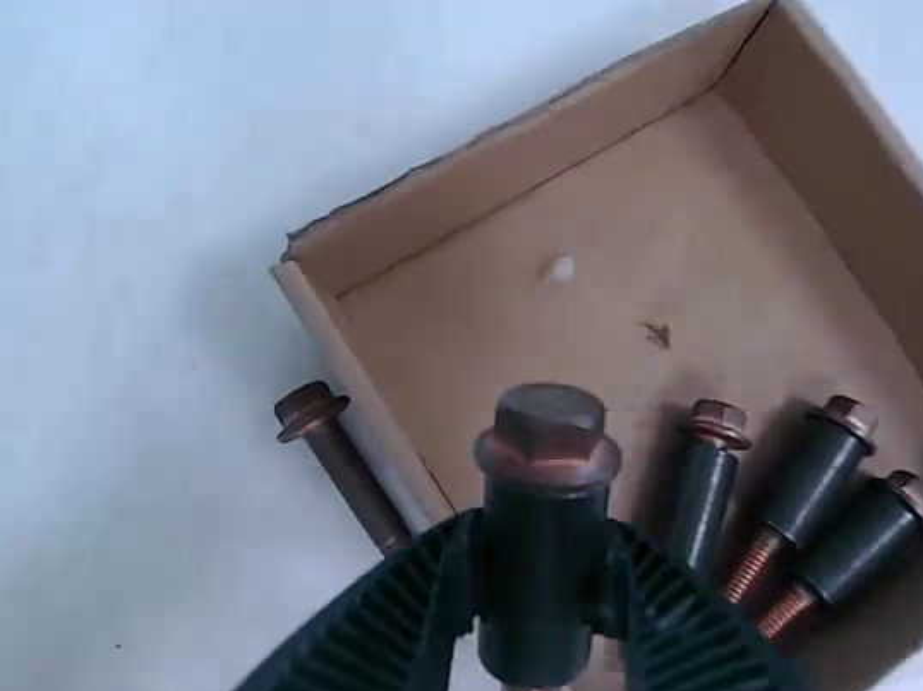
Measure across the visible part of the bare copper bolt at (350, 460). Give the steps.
Actual size ≈ 4.8 cm
Opposite edges: (290, 393), (404, 521)
Size in pixels = √((404 - 290)² + (521 - 393)²) = 171 px
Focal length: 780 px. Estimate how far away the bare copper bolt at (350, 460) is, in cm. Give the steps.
Distance = focal length × actual size / size in pixels = 780 × 4.8 / 171 = 21.9 cm
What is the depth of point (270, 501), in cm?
22.4
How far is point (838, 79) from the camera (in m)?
0.217
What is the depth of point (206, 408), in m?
0.225
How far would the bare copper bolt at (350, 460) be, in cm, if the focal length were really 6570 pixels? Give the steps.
Distance = focal length × actual size / size in pixels = 6570 × 4.8 / 171 = 184.4 cm
